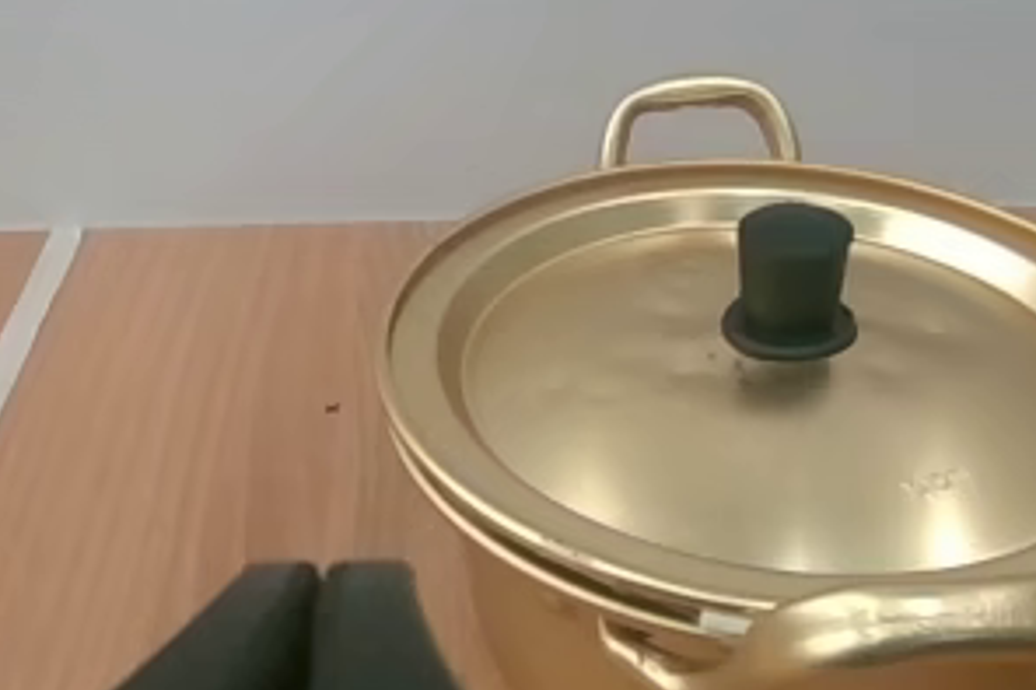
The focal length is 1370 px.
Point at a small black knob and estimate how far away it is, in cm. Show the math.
Location: (789, 316)
Opposite edges: (789, 204), (789, 359)
Size in pixels = 359 - 204 = 155 px
Real size ≈ 3.1 cm
Distance from the camera = focal length * real size / size in pixels = 1370 * 3.1 / 155 = 27.4 cm
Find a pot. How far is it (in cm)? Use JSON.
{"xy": [803, 453], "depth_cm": 25.1}
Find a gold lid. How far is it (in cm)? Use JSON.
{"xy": [1013, 422], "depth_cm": 26.3}
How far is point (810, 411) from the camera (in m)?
0.260
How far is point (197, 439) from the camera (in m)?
0.387
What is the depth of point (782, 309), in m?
0.271
